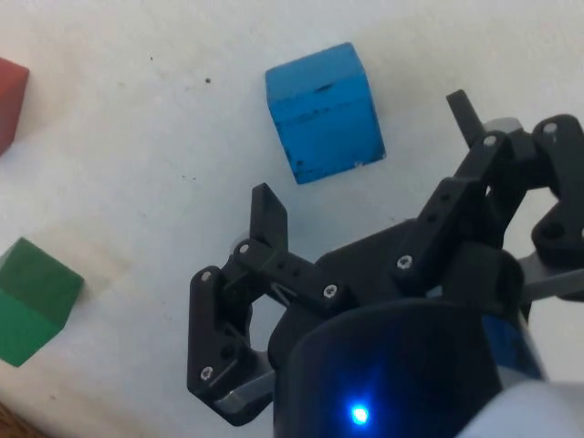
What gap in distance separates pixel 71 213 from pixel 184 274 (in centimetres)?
8.3

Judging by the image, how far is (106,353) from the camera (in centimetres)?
42.1

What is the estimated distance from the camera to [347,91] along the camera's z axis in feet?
0.865

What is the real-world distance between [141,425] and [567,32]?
0.422 m

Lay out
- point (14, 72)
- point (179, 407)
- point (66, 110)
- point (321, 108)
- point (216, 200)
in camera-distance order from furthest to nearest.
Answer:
point (179, 407)
point (216, 200)
point (66, 110)
point (14, 72)
point (321, 108)

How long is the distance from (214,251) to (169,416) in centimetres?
17.4

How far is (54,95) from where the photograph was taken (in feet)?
1.026

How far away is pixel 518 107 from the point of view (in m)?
0.330

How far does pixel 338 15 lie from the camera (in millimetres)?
297

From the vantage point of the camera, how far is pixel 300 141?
278 millimetres

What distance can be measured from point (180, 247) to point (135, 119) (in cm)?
9.3

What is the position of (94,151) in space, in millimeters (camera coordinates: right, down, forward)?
(-118, -46, 332)

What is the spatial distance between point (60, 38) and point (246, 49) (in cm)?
9.8

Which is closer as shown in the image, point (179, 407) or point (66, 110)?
point (66, 110)

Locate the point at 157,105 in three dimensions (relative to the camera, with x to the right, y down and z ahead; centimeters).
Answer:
(-7.8, -7.0, 31.8)

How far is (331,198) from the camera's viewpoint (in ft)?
1.173

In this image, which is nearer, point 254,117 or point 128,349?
point 254,117

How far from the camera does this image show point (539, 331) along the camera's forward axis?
0.434 m

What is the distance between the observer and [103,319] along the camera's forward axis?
0.403 meters

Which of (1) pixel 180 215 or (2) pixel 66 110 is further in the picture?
(1) pixel 180 215

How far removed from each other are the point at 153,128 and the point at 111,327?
0.162 m

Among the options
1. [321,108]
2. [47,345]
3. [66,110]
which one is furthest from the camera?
[47,345]

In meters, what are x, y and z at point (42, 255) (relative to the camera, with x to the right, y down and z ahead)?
(-0.164, 0.017, 0.365)
